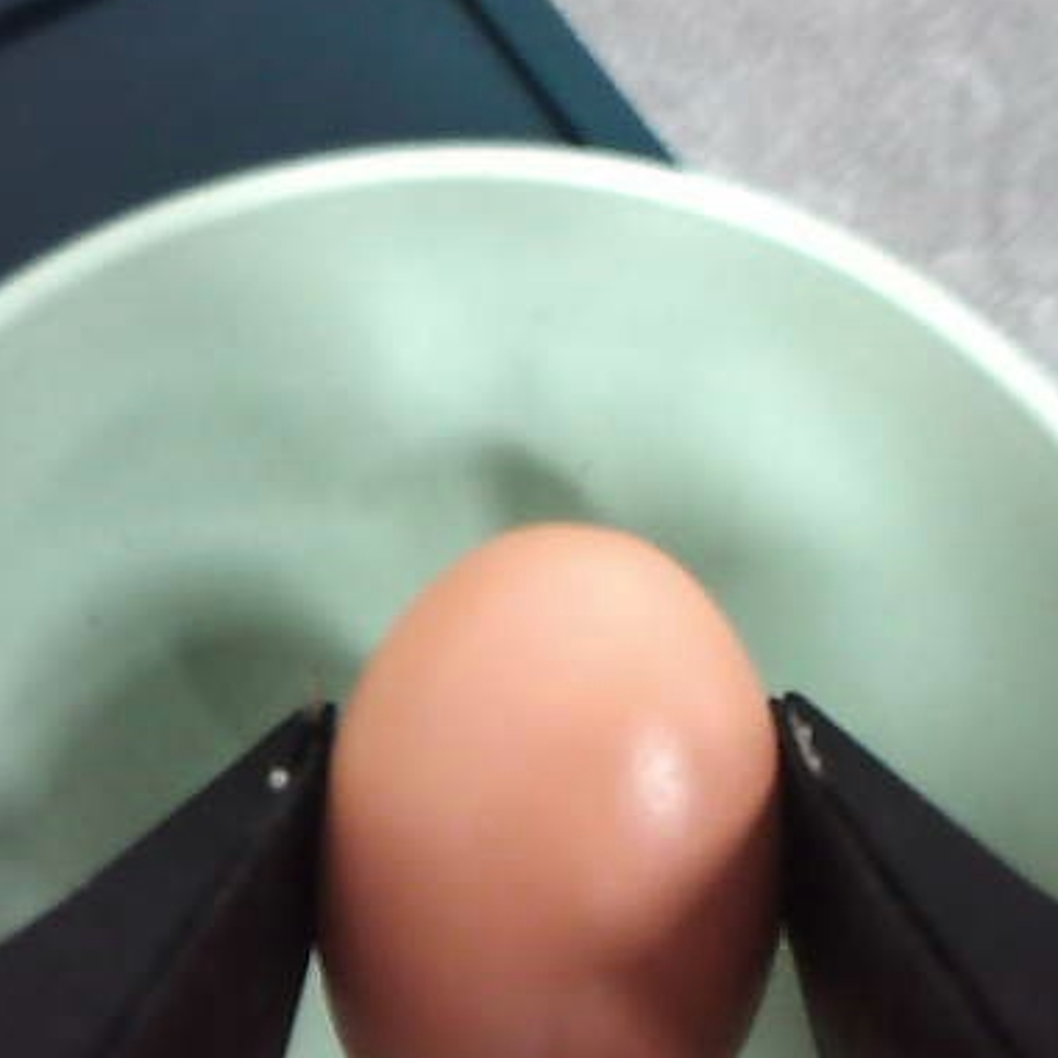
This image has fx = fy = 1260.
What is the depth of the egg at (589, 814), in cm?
11.0
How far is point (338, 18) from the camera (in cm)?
19.3
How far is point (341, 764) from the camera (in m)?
0.114
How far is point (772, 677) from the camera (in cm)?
15.7
